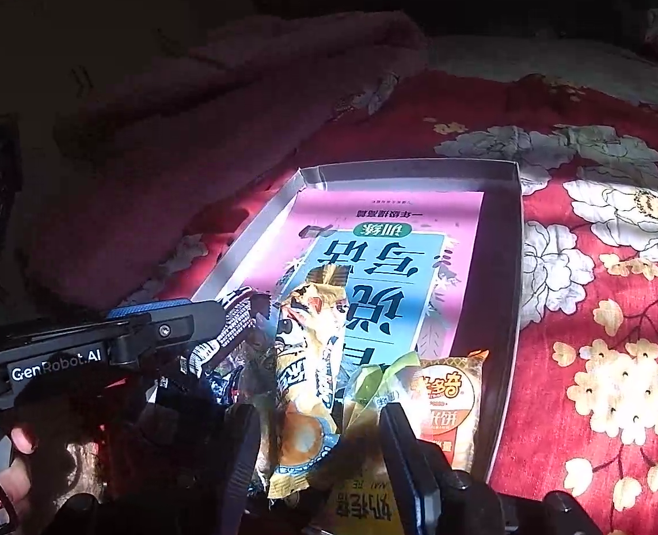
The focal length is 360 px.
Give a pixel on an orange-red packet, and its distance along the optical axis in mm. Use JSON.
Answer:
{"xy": [448, 401], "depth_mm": 145}

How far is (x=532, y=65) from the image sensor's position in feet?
2.278

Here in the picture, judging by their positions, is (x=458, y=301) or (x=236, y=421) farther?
(x=458, y=301)

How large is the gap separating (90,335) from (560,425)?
206 millimetres

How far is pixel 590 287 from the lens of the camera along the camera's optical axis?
0.592 feet

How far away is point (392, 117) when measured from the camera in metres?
0.490

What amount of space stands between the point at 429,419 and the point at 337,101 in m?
0.567

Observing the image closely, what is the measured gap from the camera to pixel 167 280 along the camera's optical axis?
1.234ft

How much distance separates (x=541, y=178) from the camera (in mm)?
287

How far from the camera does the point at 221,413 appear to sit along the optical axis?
16.4cm

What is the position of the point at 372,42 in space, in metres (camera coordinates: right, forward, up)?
(0.113, 0.788, 0.595)

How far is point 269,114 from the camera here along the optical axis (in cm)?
51.7

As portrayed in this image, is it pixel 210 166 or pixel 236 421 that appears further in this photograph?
pixel 210 166

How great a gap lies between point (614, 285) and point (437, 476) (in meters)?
0.189

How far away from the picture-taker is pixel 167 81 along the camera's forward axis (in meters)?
0.657

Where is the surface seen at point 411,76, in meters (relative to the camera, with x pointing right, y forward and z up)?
(0.159, 0.606, 0.377)

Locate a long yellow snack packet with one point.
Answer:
(311, 378)

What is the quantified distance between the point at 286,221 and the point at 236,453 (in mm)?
286
